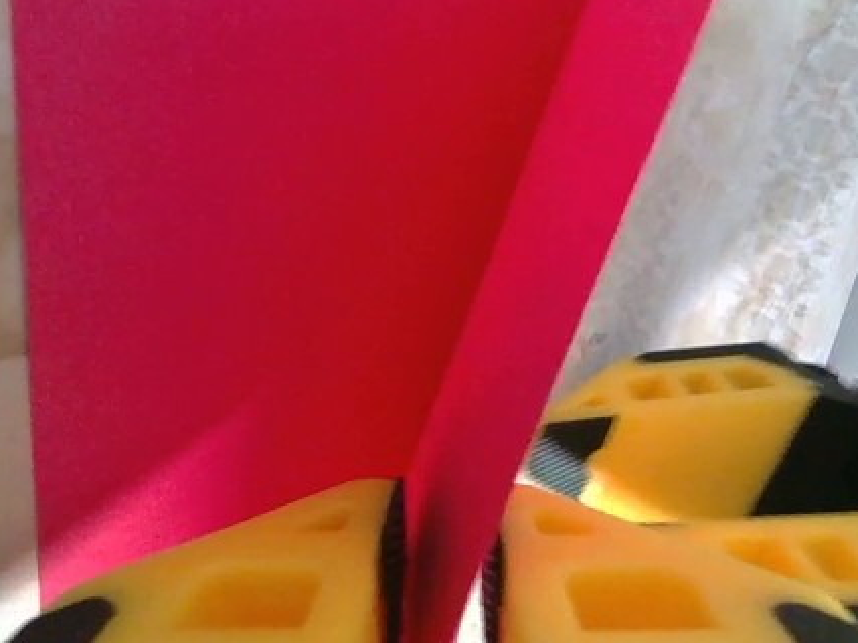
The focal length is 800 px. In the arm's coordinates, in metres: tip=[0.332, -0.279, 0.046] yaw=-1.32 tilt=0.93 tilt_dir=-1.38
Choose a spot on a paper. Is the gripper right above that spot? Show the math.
Paper: at (249, 142)
Where the gripper would land: (273, 415)
Offset right in the picture ≈ 0.001 m
Offset up in the picture ≈ 0.040 m
Picture right, in the arm's axes = (cos(yaw), sin(yaw)) = (cos(-1.32), sin(-1.32)) = (0.248, -0.969)
Picture up, in the arm's axes = (-sin(yaw), cos(yaw)) = (0.969, 0.248)
Move = offset right × picture right + offset up × picture up = 0.001 × (0.248, -0.969) + 0.040 × (0.969, 0.248) = (0.039, 0.009) m
Goal = tip + move = (0.332, -0.279) + (0.039, 0.009) = (0.371, -0.270) m
Length of the move = √(0.039² + 0.009²) = 0.040 m
Lined up (within 0.02 m)? 0.040 ≥ 0.02, so no
